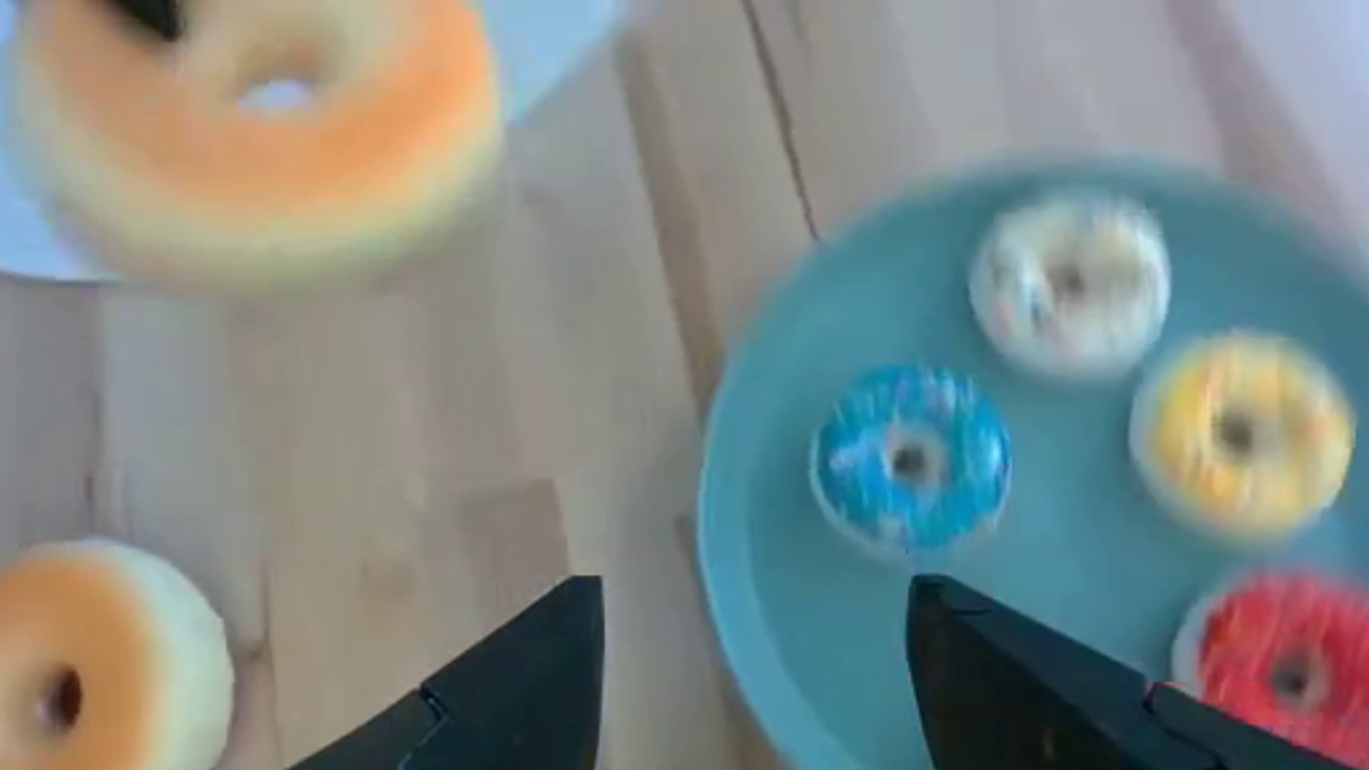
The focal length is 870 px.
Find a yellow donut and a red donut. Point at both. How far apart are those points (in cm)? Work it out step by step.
Yellow donut: pixel (1242, 414), depth ≈ 21.0 cm
Red donut: pixel (1301, 667), depth ≈ 19.5 cm
Difference in the image plane ≈ 5.9 cm
Depth difference = 21.0 - 19.5 = 1.5 cm
Distance = √(difference in the image plane² + depth difference²) = √(5.9² + 1.5²) = 6.1 cm
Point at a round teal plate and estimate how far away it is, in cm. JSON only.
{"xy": [1088, 560], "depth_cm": 21.9}
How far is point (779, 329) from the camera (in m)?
0.232
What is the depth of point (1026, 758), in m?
0.078
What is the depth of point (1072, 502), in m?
0.223
